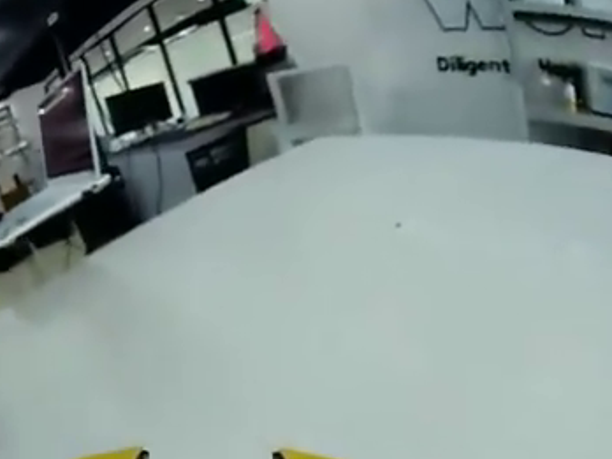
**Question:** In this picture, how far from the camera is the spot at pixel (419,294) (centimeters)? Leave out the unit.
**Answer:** 36.2

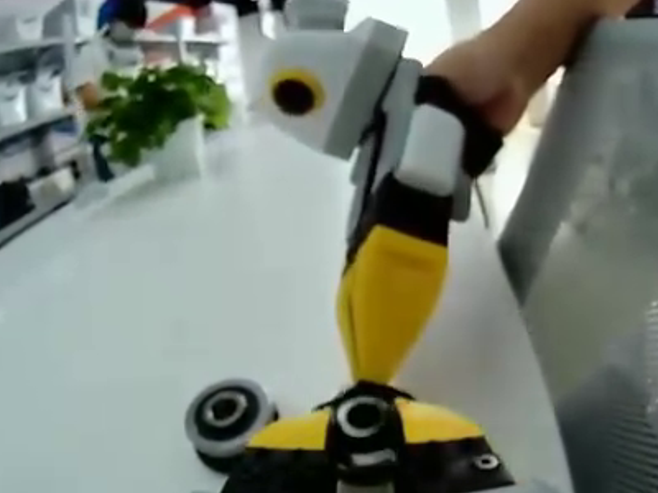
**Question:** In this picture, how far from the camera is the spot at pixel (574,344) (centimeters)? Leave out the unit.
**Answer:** 16.2

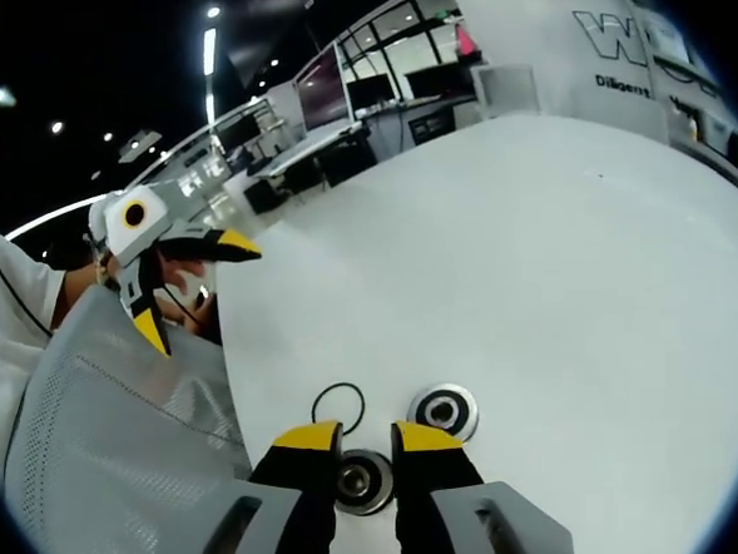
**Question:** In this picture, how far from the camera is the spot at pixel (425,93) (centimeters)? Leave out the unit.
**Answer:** 268.3

